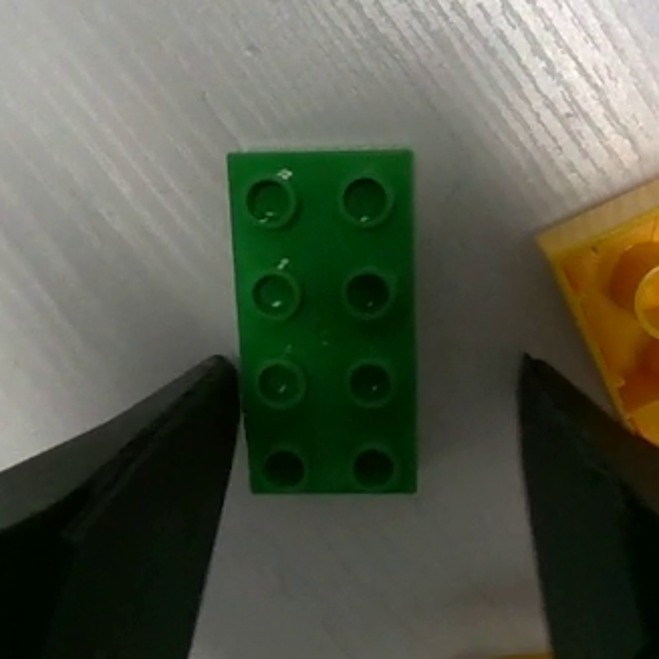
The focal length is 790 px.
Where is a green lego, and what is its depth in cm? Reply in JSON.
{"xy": [321, 220], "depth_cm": 13.2}
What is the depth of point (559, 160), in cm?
14.1
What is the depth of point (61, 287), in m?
0.15
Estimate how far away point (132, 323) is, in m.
0.15
